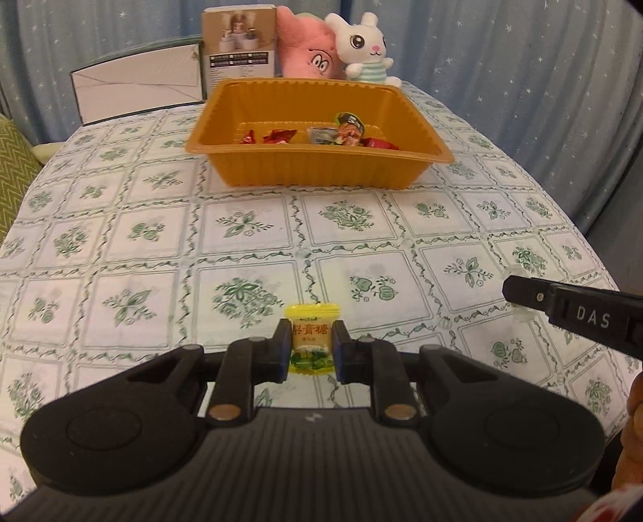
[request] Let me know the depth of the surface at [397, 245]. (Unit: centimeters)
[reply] 27.0cm.
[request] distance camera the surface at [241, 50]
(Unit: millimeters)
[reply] 440mm.
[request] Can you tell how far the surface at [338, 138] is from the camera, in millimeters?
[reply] 320mm.
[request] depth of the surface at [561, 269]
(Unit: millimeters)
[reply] 264mm.
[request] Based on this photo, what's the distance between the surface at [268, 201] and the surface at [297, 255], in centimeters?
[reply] 7.8cm.
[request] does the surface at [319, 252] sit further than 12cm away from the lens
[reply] Yes.
